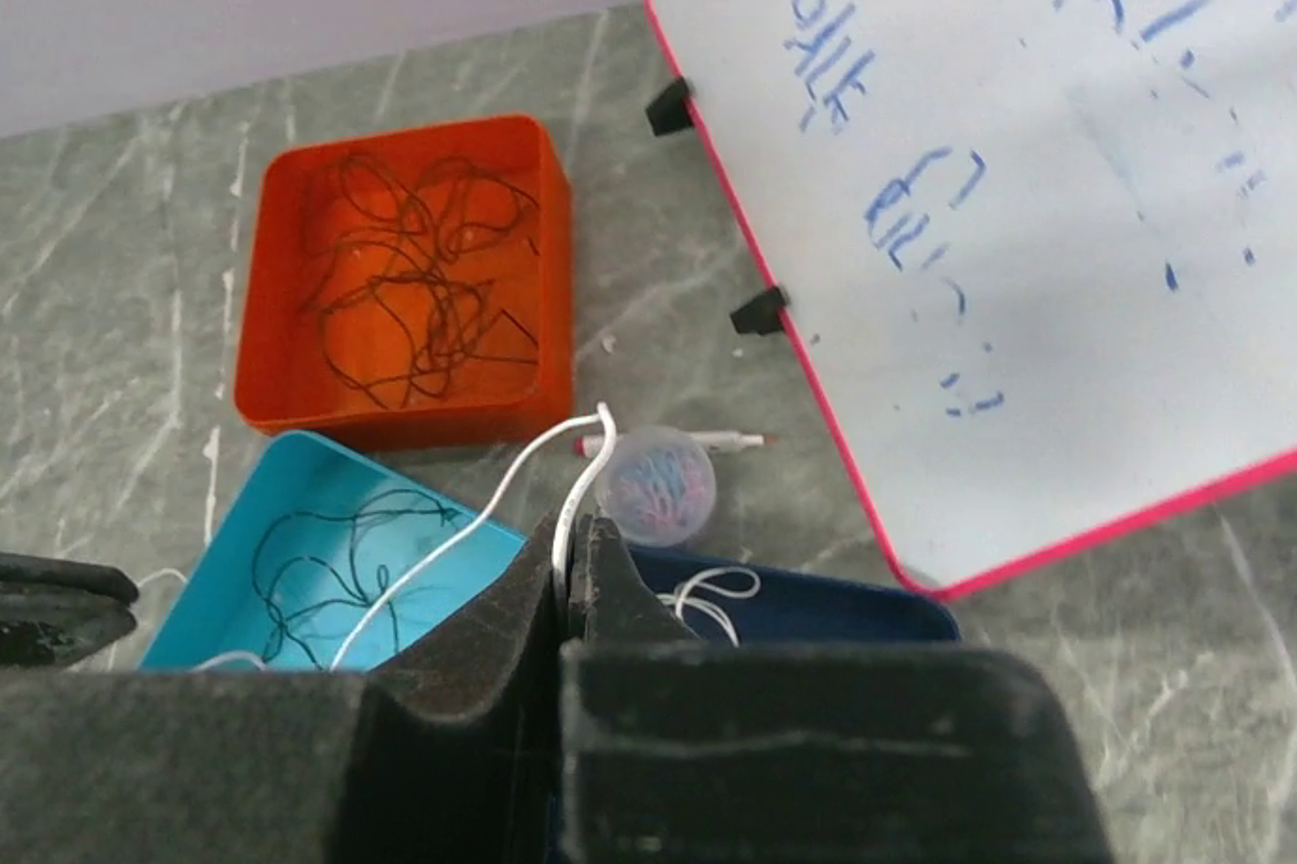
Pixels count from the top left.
<question>Tapping the orange tray seen at (x=407, y=305) on its left edge sends it which way, away from the centre or toward the centre of the image?</question>
<answer>toward the centre</answer>
<question>Would shoving the orange tray seen at (x=407, y=305) rightward bring it closer to the middle of the picture?</question>
<answer>yes</answer>
